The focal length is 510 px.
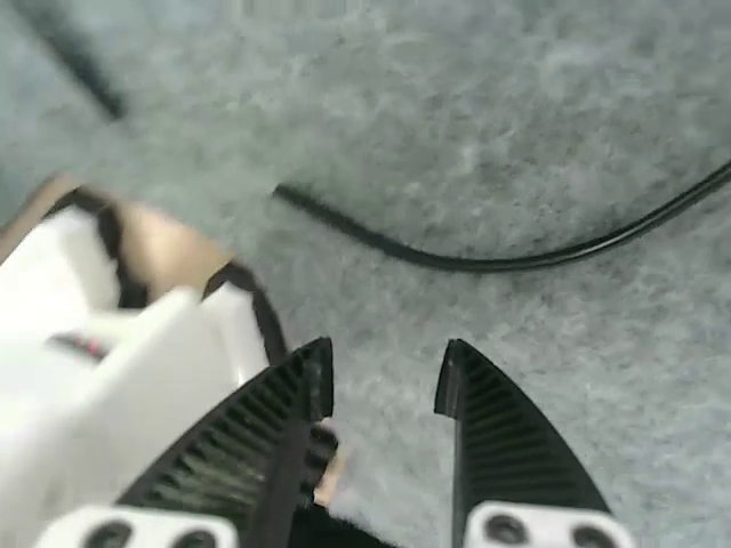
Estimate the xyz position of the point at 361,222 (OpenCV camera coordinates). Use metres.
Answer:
(-0.004, -0.015, 0.143)

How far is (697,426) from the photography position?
151 mm

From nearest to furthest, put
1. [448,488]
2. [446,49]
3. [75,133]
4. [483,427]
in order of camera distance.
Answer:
[483,427], [446,49], [75,133], [448,488]

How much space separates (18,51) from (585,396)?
0.623 ft

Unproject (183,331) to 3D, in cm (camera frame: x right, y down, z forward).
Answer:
(-5.4, 1.6, 14.4)

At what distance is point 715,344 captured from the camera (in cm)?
13.9

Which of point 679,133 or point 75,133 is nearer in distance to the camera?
point 679,133

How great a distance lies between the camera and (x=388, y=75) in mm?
125

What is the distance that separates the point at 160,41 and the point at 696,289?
15.2cm

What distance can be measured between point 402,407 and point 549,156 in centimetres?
9.1

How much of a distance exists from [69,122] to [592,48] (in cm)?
14.1

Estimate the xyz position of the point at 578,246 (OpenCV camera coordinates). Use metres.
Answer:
(0.052, -0.007, 0.134)

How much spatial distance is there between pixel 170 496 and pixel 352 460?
11.2 centimetres

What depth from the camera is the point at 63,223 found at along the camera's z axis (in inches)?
6.13

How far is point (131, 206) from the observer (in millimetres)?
158

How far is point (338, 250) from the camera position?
149 millimetres

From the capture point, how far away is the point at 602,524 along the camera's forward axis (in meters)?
0.075

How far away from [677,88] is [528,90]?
0.105 feet

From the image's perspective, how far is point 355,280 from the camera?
152 mm

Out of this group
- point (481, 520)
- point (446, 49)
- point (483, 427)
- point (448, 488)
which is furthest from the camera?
point (448, 488)

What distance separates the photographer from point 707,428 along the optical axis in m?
0.151

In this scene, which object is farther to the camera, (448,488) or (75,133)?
(448,488)

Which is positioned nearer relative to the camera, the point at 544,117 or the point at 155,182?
the point at 544,117
